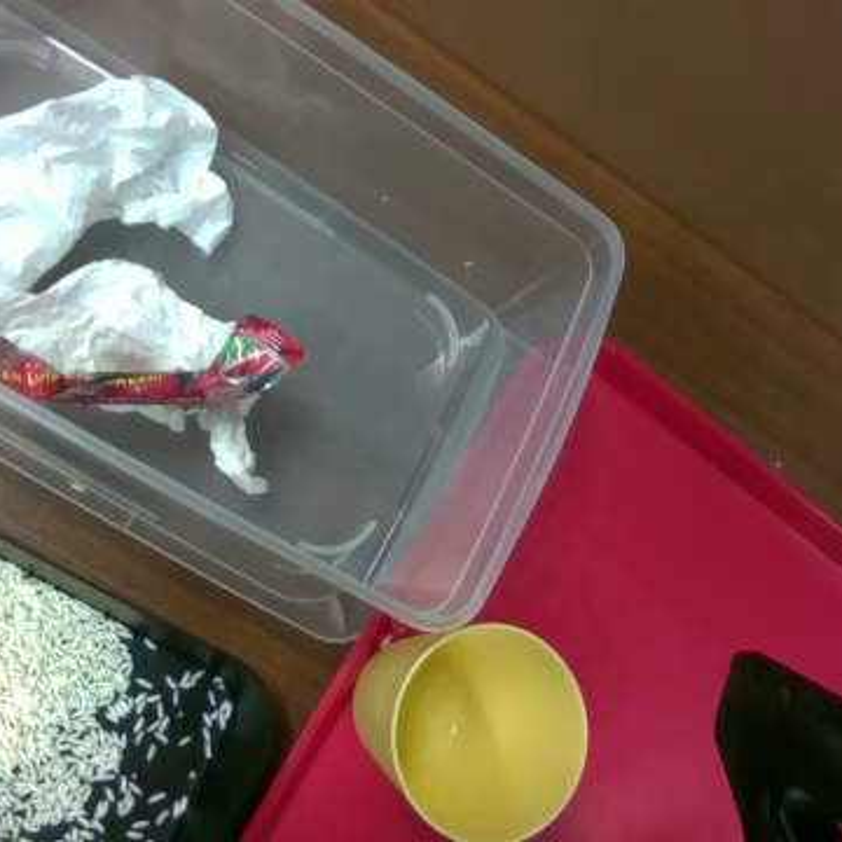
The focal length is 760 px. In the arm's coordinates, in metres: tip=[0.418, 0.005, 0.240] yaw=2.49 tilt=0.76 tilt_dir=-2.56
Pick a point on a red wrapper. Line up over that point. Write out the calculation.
Red wrapper: at (258, 354)
Spot straight below the gripper: (177, 640)
Gap right in the image ≈ 0.019 m
Gap up in the image ≈ 0.110 m
Image right, in the arm's axes = (cos(yaw), sin(yaw)) = (cos(2.49), sin(2.49)) = (-0.795, 0.606)
Image up, in the arm's axes = (-sin(yaw), cos(yaw)) = (-0.606, -0.795)
Move = gap right * image right + gap up * image up = 0.019 * (-0.795, 0.606) + 0.110 * (-0.606, -0.795) = (-0.082, -0.076) m
New position = tip + move = (0.418, 0.005) + (-0.082, -0.076) = (0.336, -0.071) m
Distance to move = sqrt((-0.082)^2 + (-0.076)^2) = 0.112 m
Lined up before moving (within 0.02 m)? 0.112 >= 0.02, so no
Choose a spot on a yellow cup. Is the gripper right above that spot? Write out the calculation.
Yellow cup: at (473, 721)
Spot straight below the gripper: (177, 640)
Gap right in the image ≈ 0.122 m
Gap up in the image ≈ -0.033 m
Image right, in the arm's axes = (cos(yaw), sin(yaw)) = (cos(2.49), sin(2.49)) = (-0.795, 0.606)
Image up, in the arm's axes = (-sin(yaw), cos(yaw)) = (-0.606, -0.795)
Move = gap right * image right + gap up * image up = 0.122 * (-0.795, 0.606) + (-0.033) * (-0.606, -0.795) = (-0.077, 0.100) m
New position = tip + move = (0.418, 0.005) + (-0.077, 0.100) = (0.341, 0.105) m
Distance to move = sqrt((-0.077)^2 + 0.100^2) = 0.126 m
Lined up (within 0.02 m)? 0.126 >= 0.02, so no
